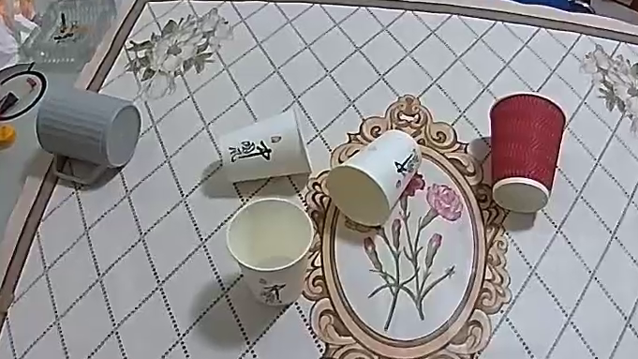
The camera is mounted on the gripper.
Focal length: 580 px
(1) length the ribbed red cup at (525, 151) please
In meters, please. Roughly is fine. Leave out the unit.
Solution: 0.13
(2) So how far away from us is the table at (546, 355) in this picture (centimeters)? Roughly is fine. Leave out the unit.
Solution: 52
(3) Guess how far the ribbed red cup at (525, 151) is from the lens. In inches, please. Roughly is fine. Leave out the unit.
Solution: 23
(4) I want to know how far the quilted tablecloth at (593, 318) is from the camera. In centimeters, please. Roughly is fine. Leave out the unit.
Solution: 54
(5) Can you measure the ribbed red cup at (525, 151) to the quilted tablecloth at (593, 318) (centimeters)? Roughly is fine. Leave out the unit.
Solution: 18
